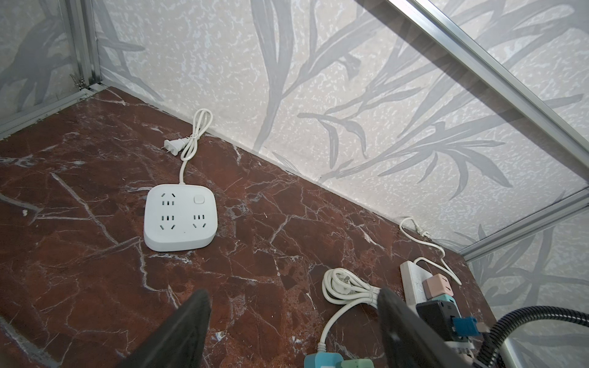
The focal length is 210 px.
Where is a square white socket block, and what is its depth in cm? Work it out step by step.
Pixel: (181, 206)
Edge pixels: (180, 184), (180, 250)
Apparent span = 250 - 184 = 66 px
Physical span ≈ 10.0 cm
Depth = focal length * physical span / apparent span = 210 * 10.0 / 66 = 31.8 cm
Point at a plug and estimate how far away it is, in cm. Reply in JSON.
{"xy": [175, 146], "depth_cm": 40.8}
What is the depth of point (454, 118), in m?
0.472
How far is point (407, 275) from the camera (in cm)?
48.7
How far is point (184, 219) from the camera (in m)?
0.311
